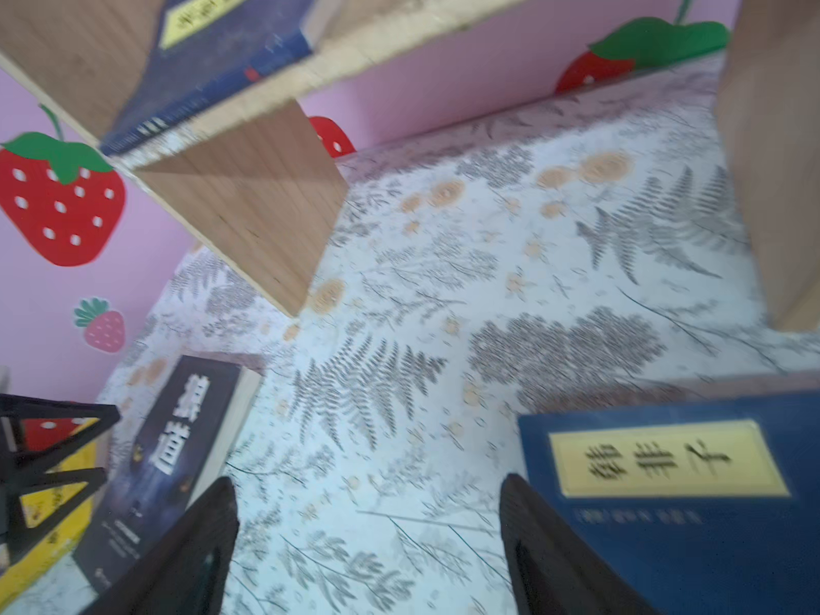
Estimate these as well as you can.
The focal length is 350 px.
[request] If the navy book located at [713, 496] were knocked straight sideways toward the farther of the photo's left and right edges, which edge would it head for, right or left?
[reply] left
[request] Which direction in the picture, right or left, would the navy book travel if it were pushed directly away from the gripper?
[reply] right
